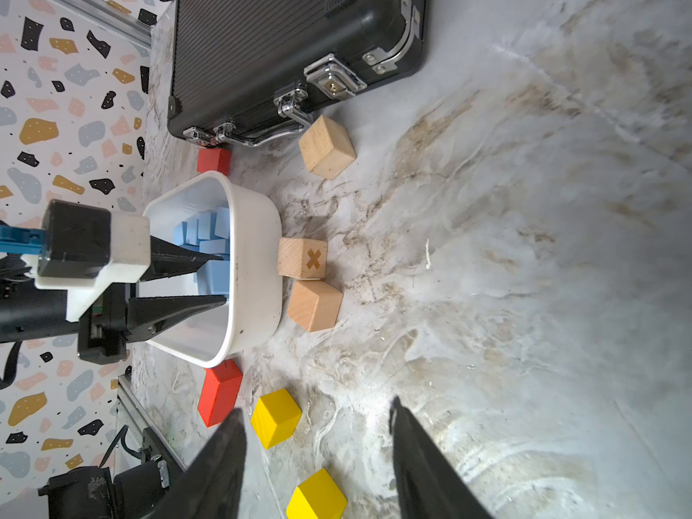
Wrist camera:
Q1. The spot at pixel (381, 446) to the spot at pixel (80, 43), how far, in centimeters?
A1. 83.3 cm

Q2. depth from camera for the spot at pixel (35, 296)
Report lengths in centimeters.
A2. 18.0 cm

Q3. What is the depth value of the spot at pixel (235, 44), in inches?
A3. 9.4 in

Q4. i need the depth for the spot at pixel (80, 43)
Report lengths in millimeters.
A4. 531 mm

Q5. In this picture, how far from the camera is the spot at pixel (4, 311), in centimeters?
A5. 17.2 cm

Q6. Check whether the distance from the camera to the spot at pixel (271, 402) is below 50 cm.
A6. yes

